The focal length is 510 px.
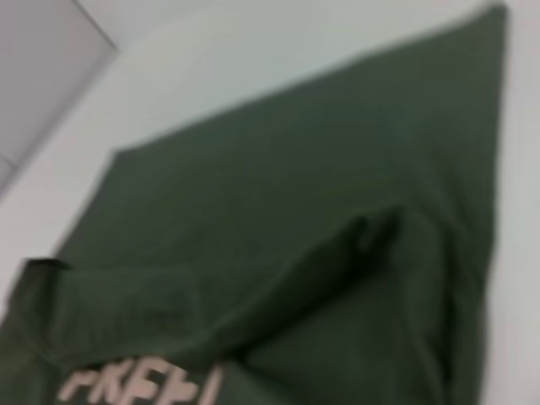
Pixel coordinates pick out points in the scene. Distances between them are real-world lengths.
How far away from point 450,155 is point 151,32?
955 mm

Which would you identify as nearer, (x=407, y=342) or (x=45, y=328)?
(x=407, y=342)

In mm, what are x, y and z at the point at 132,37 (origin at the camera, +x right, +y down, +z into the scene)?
(-329, -385, 1191)

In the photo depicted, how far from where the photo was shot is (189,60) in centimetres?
86.4

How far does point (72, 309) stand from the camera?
52.1 centimetres

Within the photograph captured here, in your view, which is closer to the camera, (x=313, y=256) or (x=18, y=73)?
(x=313, y=256)

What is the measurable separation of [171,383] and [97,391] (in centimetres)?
8.3

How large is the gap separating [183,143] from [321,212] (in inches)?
11.79

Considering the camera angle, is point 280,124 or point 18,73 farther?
point 18,73

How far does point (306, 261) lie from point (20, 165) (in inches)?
34.06

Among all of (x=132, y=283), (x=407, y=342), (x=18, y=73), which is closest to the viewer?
(x=407, y=342)

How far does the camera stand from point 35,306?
1.846 feet

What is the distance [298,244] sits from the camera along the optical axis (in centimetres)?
38.7

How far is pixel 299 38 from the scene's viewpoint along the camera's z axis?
659 mm

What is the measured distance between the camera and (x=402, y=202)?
35.5cm

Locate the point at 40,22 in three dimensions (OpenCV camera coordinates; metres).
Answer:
(-0.490, -0.380, 1.078)

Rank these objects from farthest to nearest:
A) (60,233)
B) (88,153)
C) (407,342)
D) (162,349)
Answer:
(88,153) → (60,233) → (162,349) → (407,342)

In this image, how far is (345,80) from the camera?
0.516 m

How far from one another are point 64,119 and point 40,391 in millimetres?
741

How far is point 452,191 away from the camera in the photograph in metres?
0.335

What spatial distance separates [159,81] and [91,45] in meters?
0.403

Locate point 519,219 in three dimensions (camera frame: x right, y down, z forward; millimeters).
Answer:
(139, 9, 293)

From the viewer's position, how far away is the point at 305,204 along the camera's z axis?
41.5 centimetres
